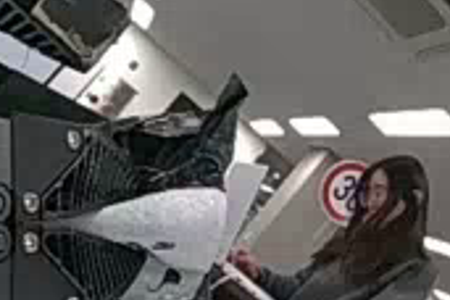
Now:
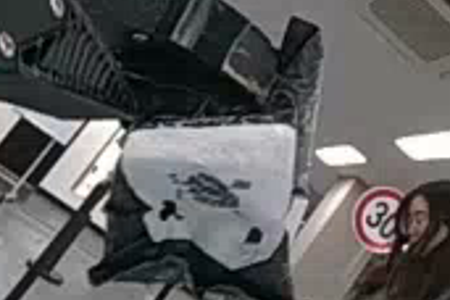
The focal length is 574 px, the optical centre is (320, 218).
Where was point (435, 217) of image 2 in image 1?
[394, 191]
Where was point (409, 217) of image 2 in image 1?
[368, 190]
